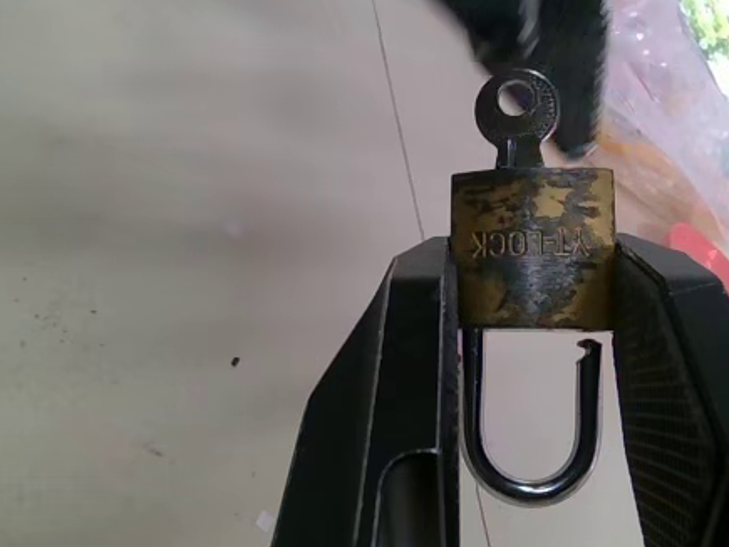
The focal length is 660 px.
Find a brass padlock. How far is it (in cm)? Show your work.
Pixel: (532, 224)
Edges: (453, 200), (612, 200)
Apparent span = 612 - 453 = 159 px
Physical span ≈ 2.4 cm
Depth = focal length * physical span / apparent span = 660 * 2.4 / 159 = 10.0 cm
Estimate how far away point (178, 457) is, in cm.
17.1
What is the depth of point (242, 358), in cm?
19.7
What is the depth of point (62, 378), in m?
0.160
